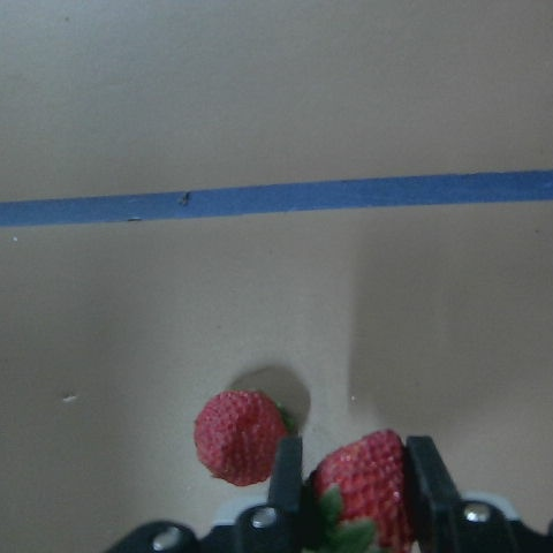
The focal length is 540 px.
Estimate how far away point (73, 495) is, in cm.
20.8
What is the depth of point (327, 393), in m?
0.188
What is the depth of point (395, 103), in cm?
18.2
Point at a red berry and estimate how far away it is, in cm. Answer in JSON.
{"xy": [239, 426], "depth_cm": 17.2}
